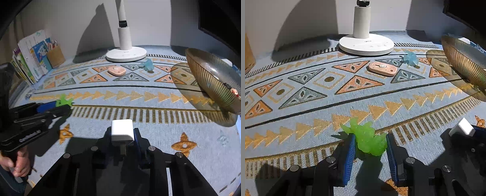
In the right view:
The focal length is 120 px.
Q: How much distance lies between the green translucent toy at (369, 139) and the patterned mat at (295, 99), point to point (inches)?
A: 5.5 in.
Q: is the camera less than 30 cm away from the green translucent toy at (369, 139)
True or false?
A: True.
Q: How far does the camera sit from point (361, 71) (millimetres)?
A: 241 mm.
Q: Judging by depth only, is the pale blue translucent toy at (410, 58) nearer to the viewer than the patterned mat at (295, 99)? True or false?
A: False.
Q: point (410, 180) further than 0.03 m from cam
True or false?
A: True.
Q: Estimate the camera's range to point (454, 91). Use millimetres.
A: 217 mm.
